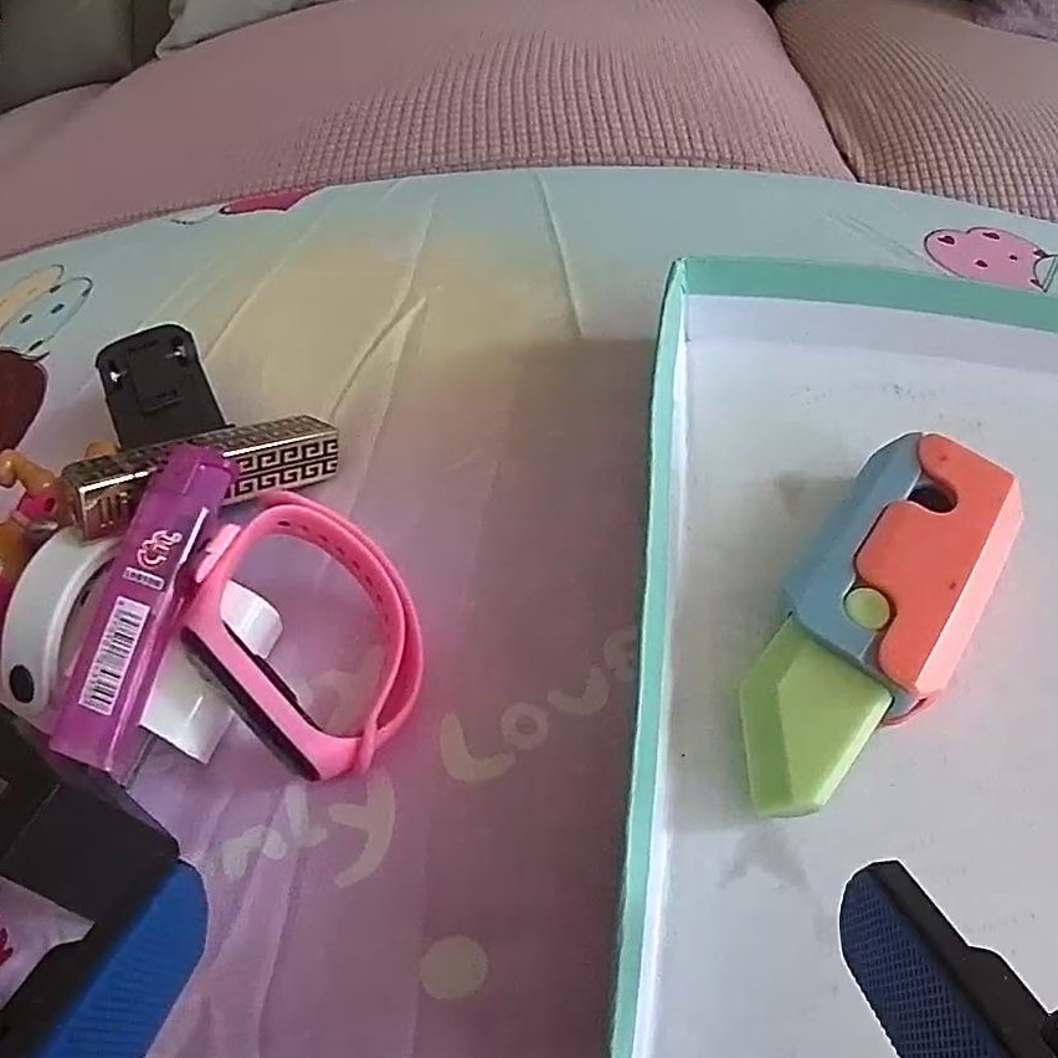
Is the pink watch over 0.2 m wide? Answer yes or no.
Answer:
no
Say right or left: which way should the pink watch move to be centred horizontally in this photo?
Answer:
right
